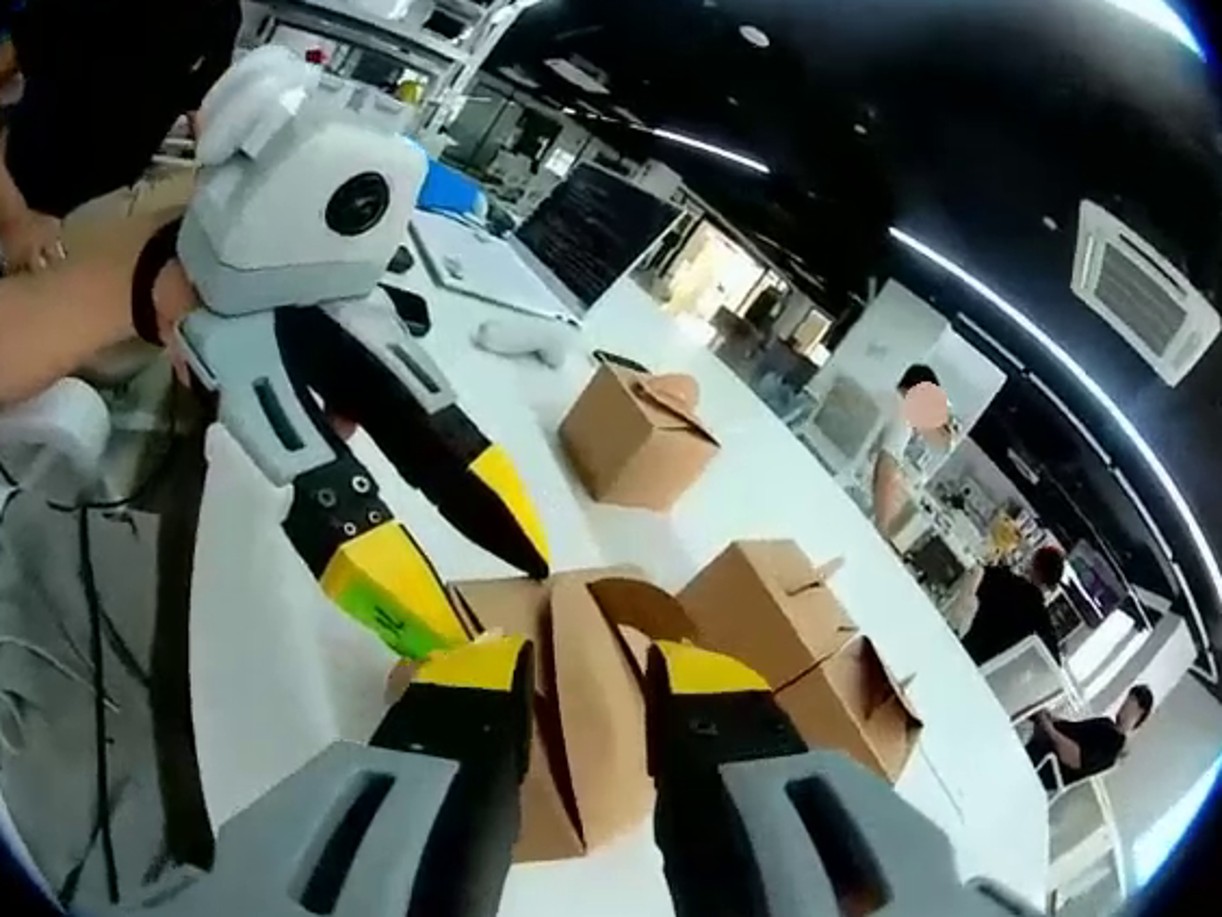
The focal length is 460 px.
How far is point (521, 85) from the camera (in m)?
4.384
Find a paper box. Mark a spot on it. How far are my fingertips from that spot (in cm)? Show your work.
Where the fingertips would meet: pixel (628, 615), depth ≈ 12.8 cm
Paper box: pixel (638, 447), depth ≈ 34.8 cm
Ahead = object depth - fingertip depth = 34.8 - 12.8 = 22.0 cm
Right of the fingertips ≈ 2.5 cm
Down from the fingertips ≈ -4.2 cm
Straight-line distance = sqrt(ahead^2 + right^2 + down^2) = sqrt(22.0^2 + 2.5^2 + (-4.2)^2) = 22.5 cm
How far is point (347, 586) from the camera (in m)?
0.105
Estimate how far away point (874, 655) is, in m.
0.232
